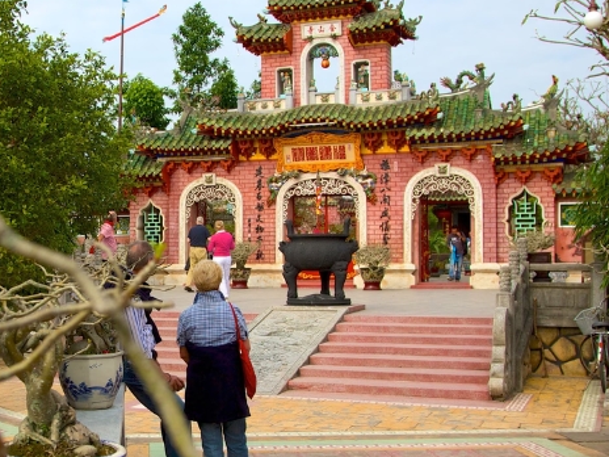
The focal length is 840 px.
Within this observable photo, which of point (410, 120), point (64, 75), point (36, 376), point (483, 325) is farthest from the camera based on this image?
point (410, 120)

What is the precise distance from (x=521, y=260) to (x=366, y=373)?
8.70ft

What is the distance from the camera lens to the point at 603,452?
22.1ft

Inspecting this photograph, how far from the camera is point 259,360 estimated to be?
10.4 meters

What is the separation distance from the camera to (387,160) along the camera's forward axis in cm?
1866

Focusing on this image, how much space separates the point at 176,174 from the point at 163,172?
0.32 meters

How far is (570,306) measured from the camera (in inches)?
424

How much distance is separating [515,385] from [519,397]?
330mm

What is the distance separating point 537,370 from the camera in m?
10.8

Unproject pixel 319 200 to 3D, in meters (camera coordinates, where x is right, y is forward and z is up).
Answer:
(0.34, 19.07, 0.64)

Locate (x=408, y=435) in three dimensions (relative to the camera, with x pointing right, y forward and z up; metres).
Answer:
(0.90, 7.31, -1.78)

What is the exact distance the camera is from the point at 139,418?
7890mm

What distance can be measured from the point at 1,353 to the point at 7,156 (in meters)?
1.52

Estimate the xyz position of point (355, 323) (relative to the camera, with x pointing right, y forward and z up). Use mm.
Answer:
(698, 11655, -1316)

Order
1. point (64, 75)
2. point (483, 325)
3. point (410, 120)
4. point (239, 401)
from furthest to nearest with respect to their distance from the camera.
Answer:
point (410, 120), point (483, 325), point (64, 75), point (239, 401)

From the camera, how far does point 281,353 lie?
10.6 meters

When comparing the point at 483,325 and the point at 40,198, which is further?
the point at 483,325

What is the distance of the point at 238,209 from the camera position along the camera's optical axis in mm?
19629

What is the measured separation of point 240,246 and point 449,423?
38.0 ft

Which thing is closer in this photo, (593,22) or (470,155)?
(593,22)

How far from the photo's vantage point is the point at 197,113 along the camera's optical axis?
1956 cm

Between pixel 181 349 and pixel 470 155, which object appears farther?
pixel 470 155

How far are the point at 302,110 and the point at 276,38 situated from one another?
1.84m
